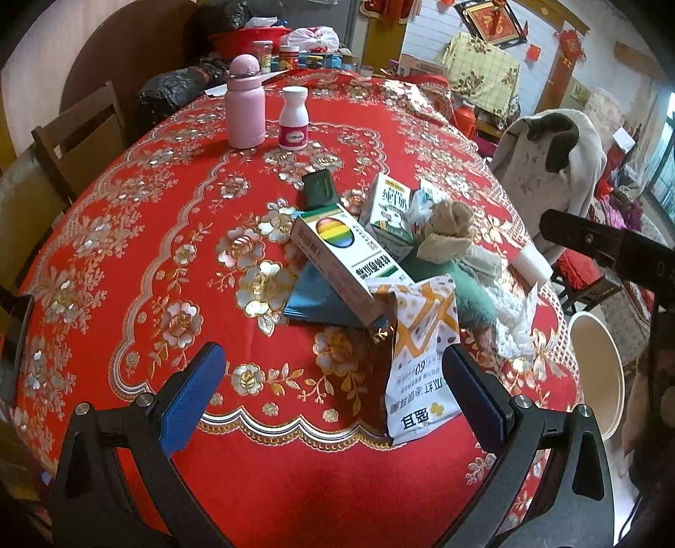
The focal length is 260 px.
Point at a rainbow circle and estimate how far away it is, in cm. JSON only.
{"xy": [331, 231], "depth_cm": 20.6}
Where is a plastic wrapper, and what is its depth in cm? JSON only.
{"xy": [420, 402], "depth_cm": 17.4}
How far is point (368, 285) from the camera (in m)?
0.187
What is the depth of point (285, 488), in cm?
13.7
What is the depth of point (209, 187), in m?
0.319
